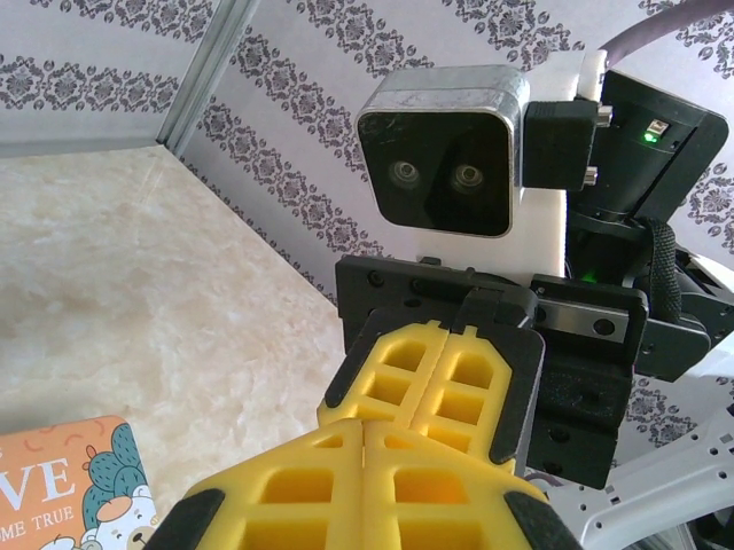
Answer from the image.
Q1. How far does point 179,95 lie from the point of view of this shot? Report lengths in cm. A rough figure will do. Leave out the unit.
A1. 78

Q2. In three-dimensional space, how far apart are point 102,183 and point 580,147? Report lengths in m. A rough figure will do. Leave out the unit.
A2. 0.65

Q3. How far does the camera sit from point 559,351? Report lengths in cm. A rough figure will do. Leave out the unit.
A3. 15

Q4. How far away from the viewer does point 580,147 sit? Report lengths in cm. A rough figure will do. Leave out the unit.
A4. 11

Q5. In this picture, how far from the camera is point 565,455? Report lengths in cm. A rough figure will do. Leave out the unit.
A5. 15

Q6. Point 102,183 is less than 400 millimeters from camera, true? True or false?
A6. false

